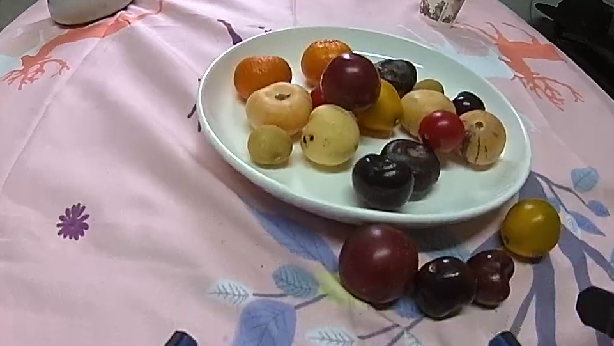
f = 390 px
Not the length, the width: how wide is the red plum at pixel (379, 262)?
I'd say 4 cm.
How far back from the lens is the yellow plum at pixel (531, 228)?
Looks like 23 cm.
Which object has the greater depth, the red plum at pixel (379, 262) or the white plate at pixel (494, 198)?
The white plate is the more distant one.
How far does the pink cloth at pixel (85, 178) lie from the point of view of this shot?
I'd estimate 23 cm.
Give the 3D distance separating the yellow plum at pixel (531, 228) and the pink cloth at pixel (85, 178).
Looks like 30 cm.
